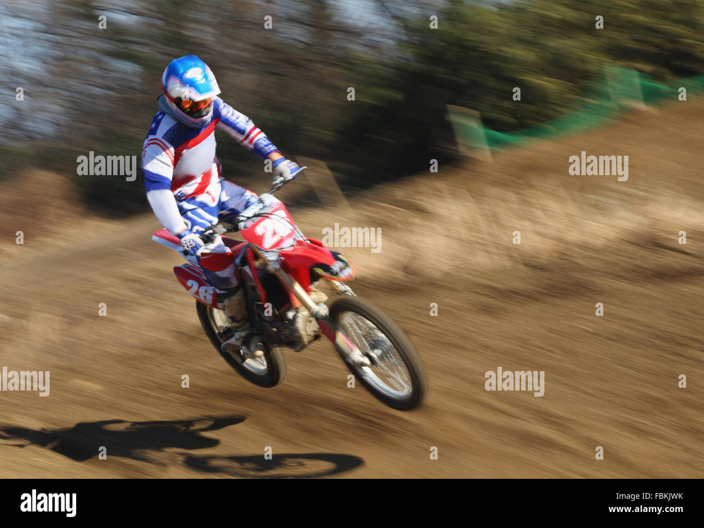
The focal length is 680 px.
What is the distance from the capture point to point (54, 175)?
49.5 feet

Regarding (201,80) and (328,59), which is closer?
(201,80)

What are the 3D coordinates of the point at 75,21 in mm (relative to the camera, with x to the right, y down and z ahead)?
(-5756, -5038, 14193)

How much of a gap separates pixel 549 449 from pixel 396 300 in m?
2.90

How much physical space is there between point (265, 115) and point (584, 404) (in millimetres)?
9660

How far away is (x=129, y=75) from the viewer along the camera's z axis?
1407 cm

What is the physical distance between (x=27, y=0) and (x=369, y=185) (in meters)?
8.70

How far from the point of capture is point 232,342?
5.79 metres

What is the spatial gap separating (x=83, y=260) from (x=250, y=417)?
20.5 feet

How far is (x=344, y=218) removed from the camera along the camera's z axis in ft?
32.2

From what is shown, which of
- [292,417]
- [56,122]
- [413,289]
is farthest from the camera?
[56,122]

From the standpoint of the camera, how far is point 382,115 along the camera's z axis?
11649mm

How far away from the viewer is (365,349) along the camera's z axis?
505 cm

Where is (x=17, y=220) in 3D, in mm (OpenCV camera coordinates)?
(-6901, -894, 14068)

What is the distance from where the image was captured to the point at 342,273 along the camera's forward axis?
4.85 meters

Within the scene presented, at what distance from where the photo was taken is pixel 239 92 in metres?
13.6

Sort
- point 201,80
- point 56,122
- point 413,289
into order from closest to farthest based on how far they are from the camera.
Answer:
point 201,80, point 413,289, point 56,122

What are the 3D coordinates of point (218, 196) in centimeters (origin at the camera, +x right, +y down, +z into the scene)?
(-109, -55, 557)

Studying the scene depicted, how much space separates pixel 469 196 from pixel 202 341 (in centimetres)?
393

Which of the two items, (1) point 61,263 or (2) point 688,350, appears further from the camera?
(1) point 61,263

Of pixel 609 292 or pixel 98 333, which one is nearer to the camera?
pixel 609 292

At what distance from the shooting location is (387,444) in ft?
17.5
